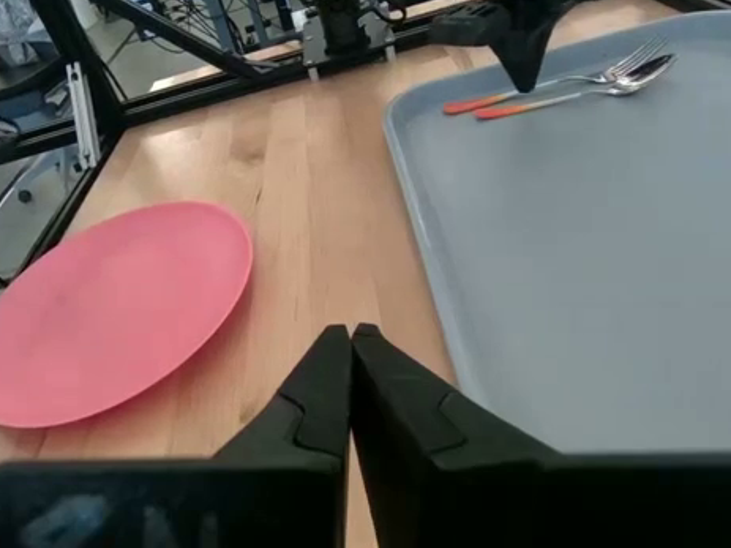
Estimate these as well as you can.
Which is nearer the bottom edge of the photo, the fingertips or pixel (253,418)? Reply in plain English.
Pixel (253,418) is closer to the bottom edge than the fingertips.

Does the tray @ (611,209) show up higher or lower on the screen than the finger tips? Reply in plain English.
In the photo, the tray @ (611,209) appears higher than the finger tips.

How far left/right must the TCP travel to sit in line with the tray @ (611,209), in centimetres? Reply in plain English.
Seen from the wrist camera, the tray @ (611,209) is offset from the fingertips by 20.5 centimetres to the right.

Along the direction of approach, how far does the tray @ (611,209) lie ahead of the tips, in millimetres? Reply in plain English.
Looking down the gripper's axis, the fingertips are behind the tray @ (611,209) by 250 millimetres.

